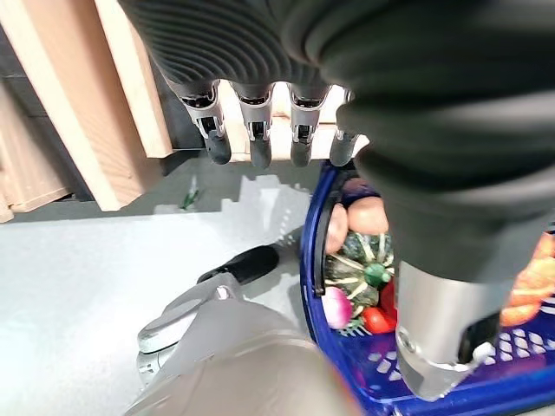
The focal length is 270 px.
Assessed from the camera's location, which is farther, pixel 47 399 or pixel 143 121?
pixel 47 399

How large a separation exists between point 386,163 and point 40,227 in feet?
2.569

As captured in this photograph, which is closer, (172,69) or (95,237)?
(172,69)

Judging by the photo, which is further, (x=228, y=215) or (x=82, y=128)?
(x=228, y=215)

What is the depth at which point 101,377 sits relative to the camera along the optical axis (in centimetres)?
62.2

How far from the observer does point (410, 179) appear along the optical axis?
52mm

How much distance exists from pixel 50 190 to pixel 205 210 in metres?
0.420

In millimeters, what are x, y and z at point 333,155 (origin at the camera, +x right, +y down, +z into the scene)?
(29, -40, 158)

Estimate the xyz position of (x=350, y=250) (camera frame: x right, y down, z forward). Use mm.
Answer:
(121, 47, 484)

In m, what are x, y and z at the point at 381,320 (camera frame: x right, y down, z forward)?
(0.167, 0.165, 0.463)

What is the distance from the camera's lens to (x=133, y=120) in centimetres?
23.3

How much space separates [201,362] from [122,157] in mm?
178

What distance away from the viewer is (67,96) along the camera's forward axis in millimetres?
172

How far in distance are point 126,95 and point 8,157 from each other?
0.290 feet

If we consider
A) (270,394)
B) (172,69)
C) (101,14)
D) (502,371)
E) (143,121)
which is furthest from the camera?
(502,371)

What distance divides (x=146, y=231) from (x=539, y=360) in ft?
2.383

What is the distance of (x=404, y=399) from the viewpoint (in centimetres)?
32.0

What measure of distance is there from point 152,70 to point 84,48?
41 mm

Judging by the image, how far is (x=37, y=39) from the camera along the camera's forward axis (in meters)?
0.148

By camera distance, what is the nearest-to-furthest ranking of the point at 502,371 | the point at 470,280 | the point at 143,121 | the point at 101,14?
the point at 470,280 → the point at 101,14 → the point at 143,121 → the point at 502,371

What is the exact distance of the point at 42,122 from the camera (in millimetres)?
200

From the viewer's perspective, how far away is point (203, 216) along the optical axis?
0.636 m

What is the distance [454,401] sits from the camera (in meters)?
0.321
